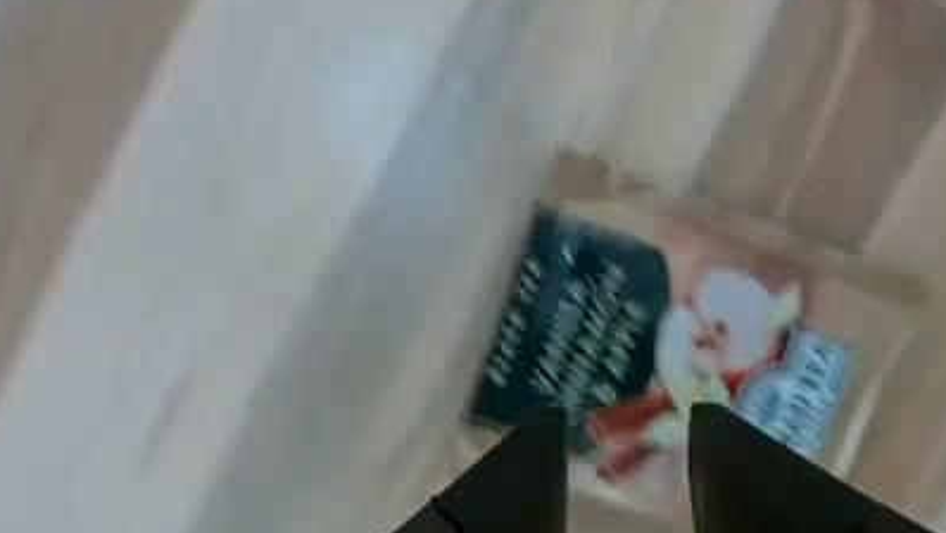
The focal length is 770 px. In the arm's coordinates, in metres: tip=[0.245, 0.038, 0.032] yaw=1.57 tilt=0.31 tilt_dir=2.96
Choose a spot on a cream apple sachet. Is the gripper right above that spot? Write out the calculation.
Cream apple sachet: at (678, 310)
Spot straight below the gripper: (604, 399)
Offset right in the picture ≈ 0.014 m
Offset up in the picture ≈ 0.017 m
Picture right, in the arm's axes = (cos(yaw), sin(yaw)) = (cos(1.57), sin(1.57)) = (0.001, 1.000)
Picture up, in the arm's axes = (-sin(yaw), cos(yaw)) = (-1.000, 0.001)
Move = offset right × picture right + offset up × picture up = 0.014 × (0.001, 1.000) + 0.017 × (-1.000, 0.001) = (-0.017, 0.014) m
Goal = tip + move = (0.245, 0.038) + (-0.017, 0.014) = (0.228, 0.052) m
Distance to move = √((-0.017)² + 0.014²) = 0.022 m
Lined up (within 0.02 m)? 0.022 ≥ 0.02, so no
